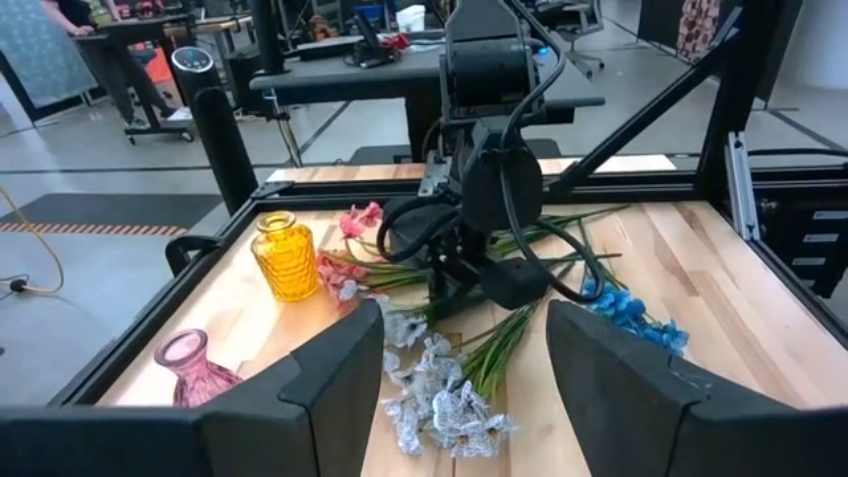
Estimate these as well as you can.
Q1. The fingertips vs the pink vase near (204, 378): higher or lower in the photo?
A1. In the photo, the fingertips appear higher than the pink vase near (204, 378).

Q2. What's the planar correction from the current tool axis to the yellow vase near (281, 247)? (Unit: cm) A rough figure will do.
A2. Go 18 centimeters to the left and 12 centimeters down.

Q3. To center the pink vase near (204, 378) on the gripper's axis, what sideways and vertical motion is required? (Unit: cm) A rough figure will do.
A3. Aligning the claw with the pink vase near (204, 378) in the gripper's frame takes 19 centimeters to the left and 16 centimeters down.

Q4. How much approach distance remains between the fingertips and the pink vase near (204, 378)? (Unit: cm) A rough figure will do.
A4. About 18 centimeters.

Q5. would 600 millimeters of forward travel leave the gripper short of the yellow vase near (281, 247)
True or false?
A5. false

